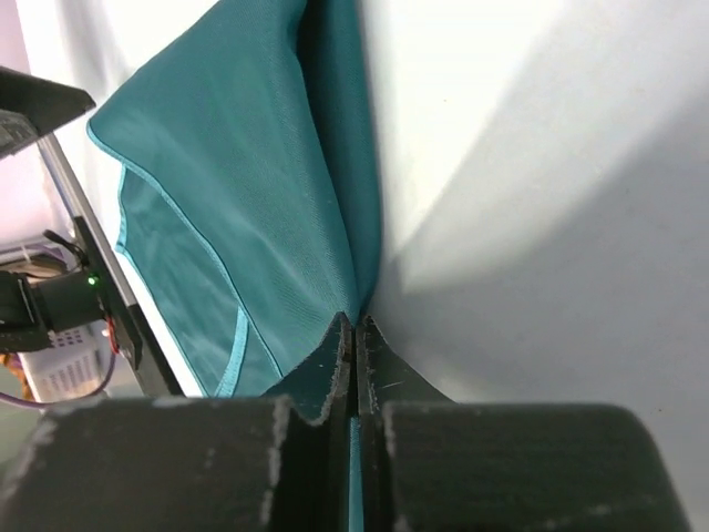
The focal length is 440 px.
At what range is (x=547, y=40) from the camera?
9.5cm

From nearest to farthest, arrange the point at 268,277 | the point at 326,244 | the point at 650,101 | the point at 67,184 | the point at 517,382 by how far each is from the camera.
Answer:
the point at 650,101, the point at 517,382, the point at 326,244, the point at 268,277, the point at 67,184

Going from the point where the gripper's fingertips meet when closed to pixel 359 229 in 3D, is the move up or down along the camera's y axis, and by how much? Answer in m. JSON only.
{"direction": "up", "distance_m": 0.029}

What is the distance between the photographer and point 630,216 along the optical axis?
0.305 feet

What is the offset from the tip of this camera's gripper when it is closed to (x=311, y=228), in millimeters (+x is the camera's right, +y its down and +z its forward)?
(-15, -30, 4)

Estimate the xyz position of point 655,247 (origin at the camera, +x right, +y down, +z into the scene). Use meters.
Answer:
(0.064, -0.004, 0.091)

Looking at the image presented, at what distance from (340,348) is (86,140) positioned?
16.46 inches

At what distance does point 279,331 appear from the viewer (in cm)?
20.2

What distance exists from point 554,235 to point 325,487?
82mm

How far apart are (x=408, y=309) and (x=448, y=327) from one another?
16 millimetres

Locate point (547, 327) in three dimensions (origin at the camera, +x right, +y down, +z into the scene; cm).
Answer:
(5.1, 1.7, 11.5)

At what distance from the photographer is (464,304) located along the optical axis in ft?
0.44

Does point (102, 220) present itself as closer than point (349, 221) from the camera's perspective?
No

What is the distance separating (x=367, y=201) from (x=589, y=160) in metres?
0.07

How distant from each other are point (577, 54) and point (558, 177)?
0.03 metres

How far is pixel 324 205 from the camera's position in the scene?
146 millimetres

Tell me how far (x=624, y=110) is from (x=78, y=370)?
0.91m

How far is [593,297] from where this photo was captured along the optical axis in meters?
0.10

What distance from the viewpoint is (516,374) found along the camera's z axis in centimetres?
12.6

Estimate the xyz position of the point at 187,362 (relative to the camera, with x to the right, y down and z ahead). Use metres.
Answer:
(-0.134, 0.078, 0.339)

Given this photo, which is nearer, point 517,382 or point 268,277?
point 517,382

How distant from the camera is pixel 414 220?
0.454 feet

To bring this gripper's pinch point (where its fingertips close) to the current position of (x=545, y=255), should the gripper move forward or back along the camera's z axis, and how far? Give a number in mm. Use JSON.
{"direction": "back", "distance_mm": 40}

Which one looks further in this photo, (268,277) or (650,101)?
(268,277)

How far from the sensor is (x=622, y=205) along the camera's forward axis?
0.09 m

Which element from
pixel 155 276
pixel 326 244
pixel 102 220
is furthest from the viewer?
pixel 102 220

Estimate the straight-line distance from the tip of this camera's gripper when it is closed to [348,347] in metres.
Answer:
0.04
